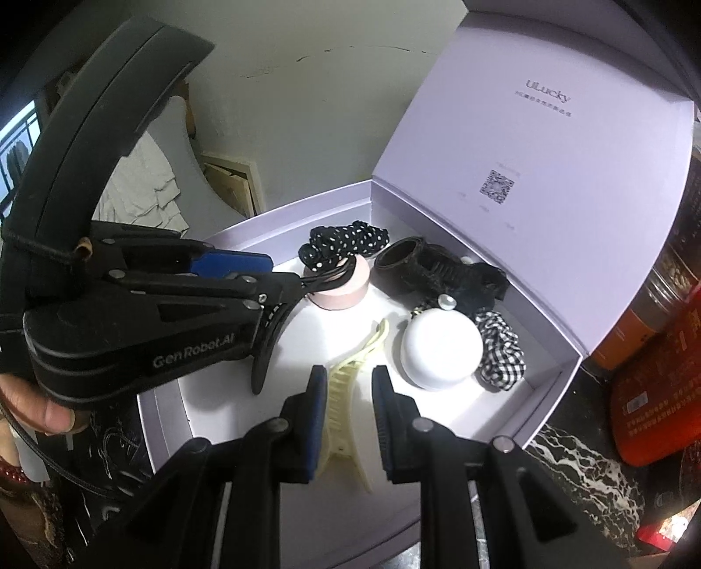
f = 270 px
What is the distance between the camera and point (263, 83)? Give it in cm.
around 43.0 centimeters
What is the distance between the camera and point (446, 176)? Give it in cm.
around 17.4 centimeters
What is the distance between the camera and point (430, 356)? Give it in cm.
around 14.6 centimeters
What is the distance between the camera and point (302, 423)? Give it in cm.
around 8.1 centimeters
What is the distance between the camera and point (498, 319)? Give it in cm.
around 15.6 centimeters
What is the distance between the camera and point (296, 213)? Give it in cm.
around 21.3 centimeters
